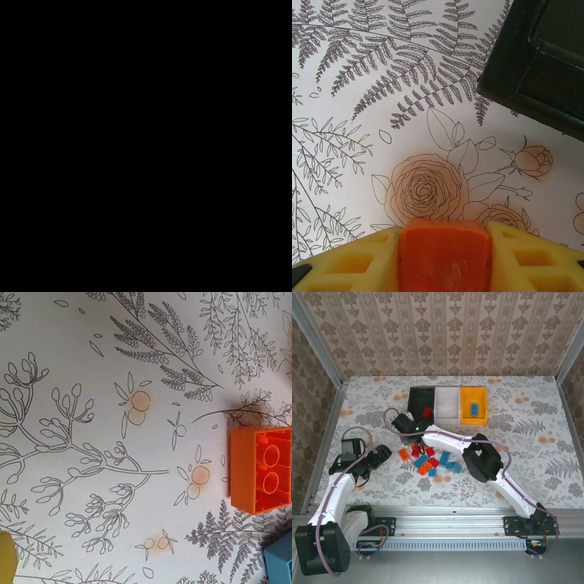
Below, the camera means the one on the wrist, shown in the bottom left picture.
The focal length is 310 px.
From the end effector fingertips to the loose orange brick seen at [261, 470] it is 106 millimetres.
